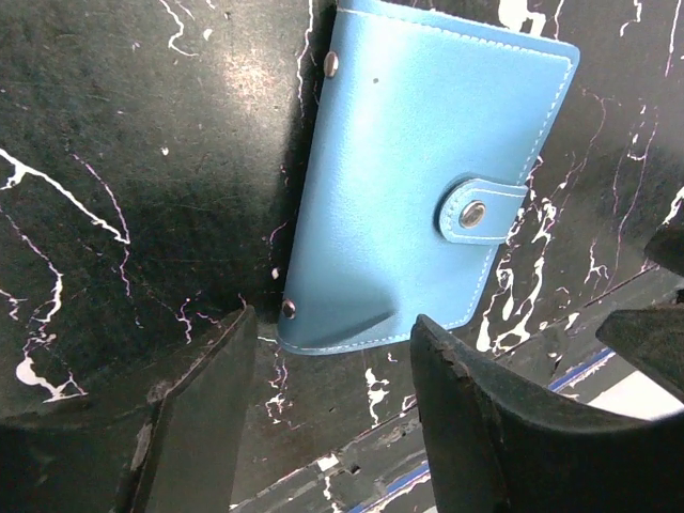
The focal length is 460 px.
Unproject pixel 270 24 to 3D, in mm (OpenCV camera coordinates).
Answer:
(-17, -56, 112)

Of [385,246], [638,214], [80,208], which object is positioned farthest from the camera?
[638,214]

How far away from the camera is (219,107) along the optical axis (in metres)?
0.115

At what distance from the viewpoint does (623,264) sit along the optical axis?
27.1cm

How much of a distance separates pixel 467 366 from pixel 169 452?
0.058 m

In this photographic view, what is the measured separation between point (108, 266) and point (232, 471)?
0.062m

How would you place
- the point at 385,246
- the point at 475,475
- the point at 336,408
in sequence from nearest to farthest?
1. the point at 475,475
2. the point at 385,246
3. the point at 336,408

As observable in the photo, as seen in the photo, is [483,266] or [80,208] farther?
[483,266]

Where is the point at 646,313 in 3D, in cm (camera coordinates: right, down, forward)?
(8.9, 1.7, 13.5)

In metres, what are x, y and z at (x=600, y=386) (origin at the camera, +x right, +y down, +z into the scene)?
(0.199, 0.100, 0.354)

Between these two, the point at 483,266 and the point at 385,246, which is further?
the point at 483,266

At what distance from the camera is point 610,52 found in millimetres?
175

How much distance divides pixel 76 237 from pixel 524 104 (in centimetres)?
13.0

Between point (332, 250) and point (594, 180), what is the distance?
14.5 centimetres

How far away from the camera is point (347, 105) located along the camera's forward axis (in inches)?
4.53

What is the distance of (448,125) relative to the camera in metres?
0.129

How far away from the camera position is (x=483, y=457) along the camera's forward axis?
7.1 cm

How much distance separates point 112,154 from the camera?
0.357ft

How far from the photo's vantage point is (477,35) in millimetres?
119

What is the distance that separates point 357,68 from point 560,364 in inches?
10.31

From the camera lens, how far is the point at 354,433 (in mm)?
223

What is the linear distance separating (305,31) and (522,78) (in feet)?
0.207

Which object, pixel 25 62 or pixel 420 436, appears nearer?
pixel 25 62
